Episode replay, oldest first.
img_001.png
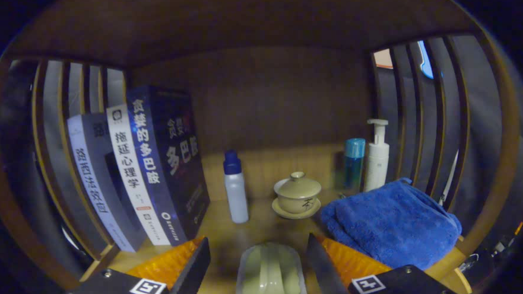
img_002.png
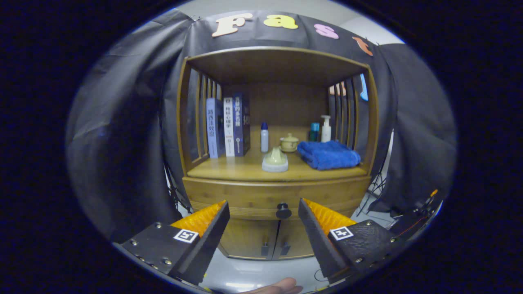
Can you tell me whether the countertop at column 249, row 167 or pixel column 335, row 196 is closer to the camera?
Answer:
pixel column 335, row 196
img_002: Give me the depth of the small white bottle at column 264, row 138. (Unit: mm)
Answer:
539
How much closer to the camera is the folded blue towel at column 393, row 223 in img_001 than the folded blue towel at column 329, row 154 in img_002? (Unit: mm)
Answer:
181
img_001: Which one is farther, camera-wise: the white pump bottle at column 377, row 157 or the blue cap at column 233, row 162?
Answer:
white pump bottle
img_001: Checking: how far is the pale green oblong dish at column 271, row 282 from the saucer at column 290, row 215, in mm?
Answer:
170
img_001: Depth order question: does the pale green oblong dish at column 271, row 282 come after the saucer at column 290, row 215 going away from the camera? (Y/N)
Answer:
N
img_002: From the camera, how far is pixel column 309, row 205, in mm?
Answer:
126
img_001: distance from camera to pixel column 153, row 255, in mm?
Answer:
208
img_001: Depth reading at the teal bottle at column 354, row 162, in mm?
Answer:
331
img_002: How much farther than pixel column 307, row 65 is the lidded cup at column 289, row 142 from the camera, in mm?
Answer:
213
